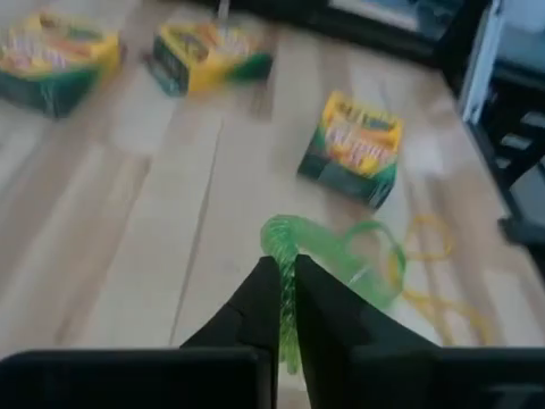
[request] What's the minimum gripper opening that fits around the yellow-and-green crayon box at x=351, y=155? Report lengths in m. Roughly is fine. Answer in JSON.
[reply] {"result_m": 0.07}
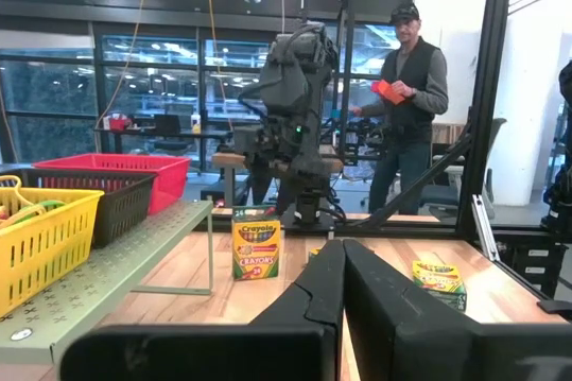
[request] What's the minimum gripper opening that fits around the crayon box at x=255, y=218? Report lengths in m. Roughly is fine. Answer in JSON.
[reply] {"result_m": 0.07}
